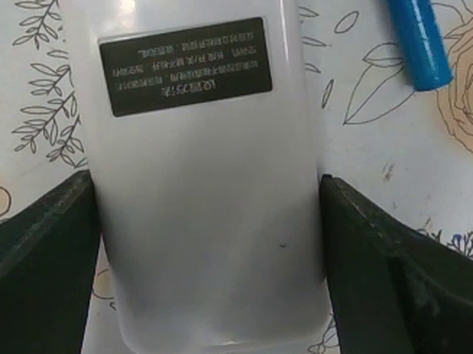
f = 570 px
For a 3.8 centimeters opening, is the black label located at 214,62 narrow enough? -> Yes
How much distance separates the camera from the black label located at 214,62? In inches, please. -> 5.0 inches from the camera.
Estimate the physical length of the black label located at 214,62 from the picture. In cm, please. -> I'd say 3.6 centimeters.
